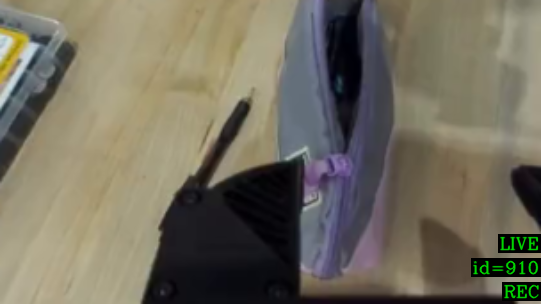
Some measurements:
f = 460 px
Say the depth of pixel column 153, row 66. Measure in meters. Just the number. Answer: 0.410
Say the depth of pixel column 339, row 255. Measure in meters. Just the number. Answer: 0.297
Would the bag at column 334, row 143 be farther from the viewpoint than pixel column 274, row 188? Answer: yes
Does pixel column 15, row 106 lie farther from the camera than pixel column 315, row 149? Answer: yes
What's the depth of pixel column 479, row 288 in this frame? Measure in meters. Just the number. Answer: 0.331
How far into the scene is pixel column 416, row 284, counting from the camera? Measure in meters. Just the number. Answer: 0.334
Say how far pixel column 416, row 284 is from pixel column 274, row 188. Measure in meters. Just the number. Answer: 0.229
